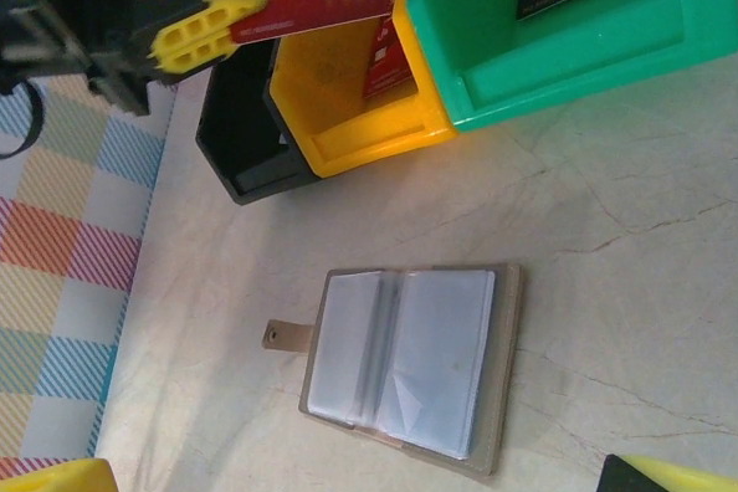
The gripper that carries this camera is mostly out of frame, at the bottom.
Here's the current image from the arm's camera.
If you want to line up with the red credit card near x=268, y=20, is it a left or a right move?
Left.
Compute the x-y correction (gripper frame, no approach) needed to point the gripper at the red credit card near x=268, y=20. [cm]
Left by 4.3 cm, then up by 9.0 cm.
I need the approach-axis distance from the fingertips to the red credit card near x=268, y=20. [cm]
21.1 cm.
